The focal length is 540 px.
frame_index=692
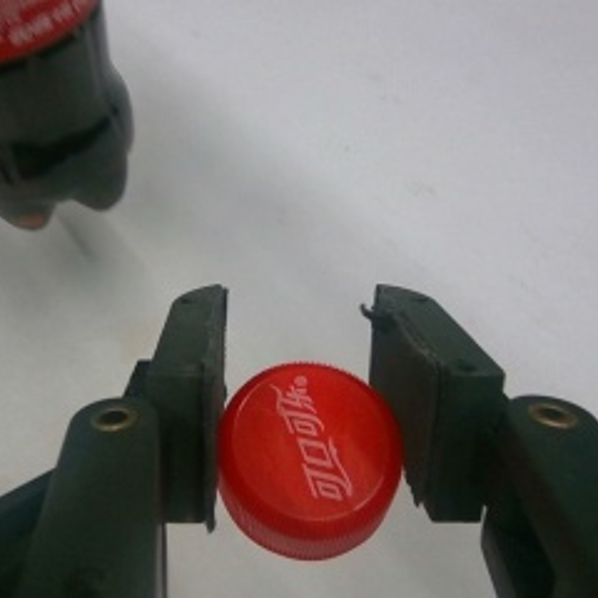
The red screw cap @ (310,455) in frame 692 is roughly 2.3 cm across.
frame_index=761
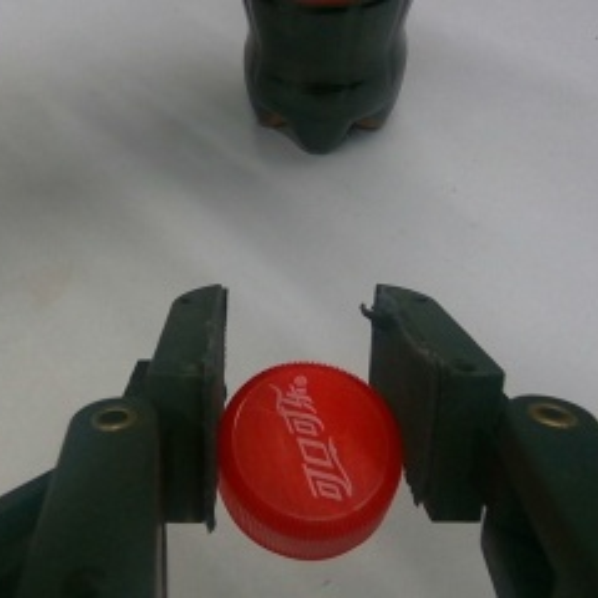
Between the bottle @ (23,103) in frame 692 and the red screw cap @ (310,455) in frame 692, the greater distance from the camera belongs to the bottle.
